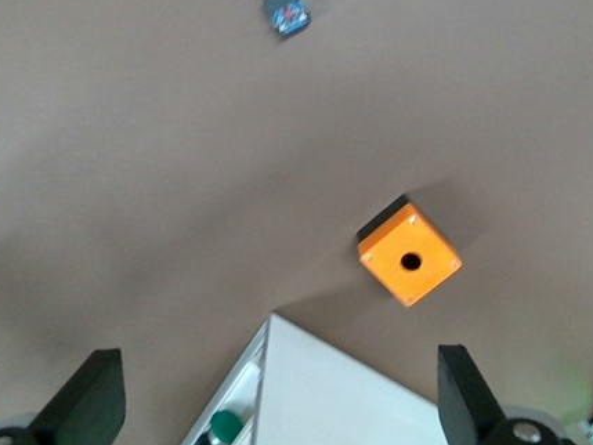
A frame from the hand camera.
Relative to the green cap located at x=224, y=422, the orange box located at x=402, y=250 is on the right in the image.
The answer for where the green cap located at x=224, y=422 is vertically in the image relative to the orange box located at x=402, y=250 is down.
